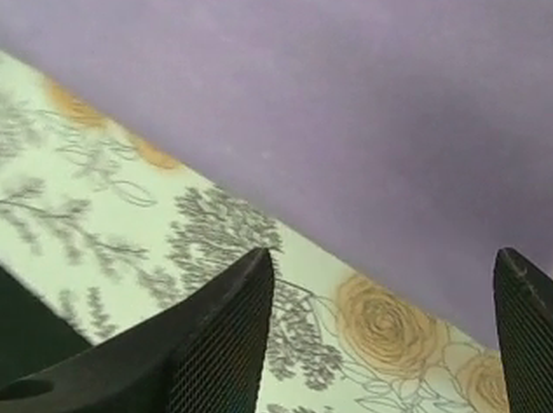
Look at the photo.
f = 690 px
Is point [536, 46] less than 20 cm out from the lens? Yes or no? Yes.
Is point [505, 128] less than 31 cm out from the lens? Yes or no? Yes.
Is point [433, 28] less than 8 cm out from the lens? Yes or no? No.
